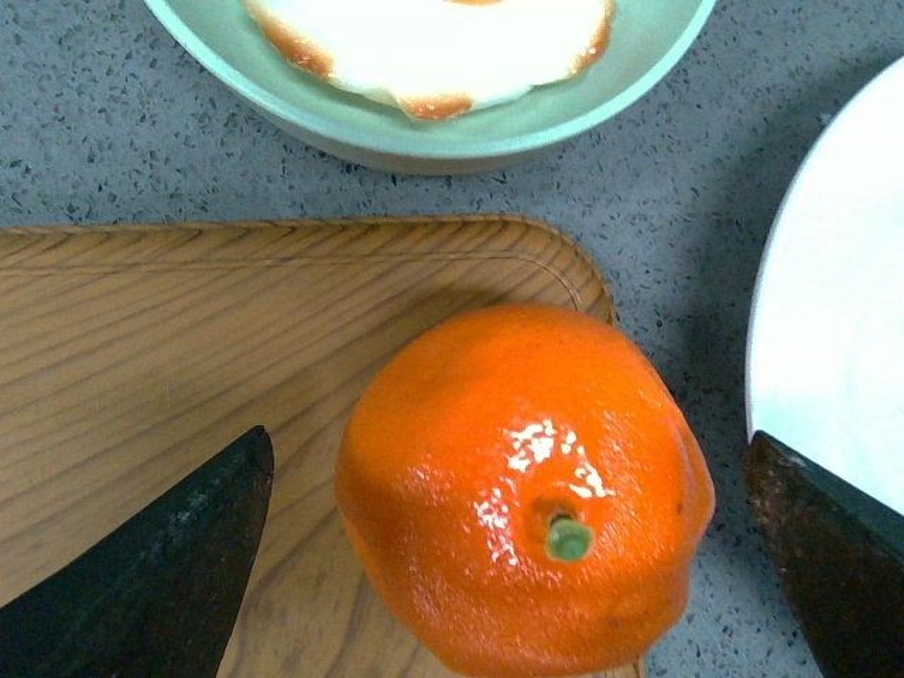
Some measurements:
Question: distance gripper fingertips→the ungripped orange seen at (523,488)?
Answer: ~12 mm

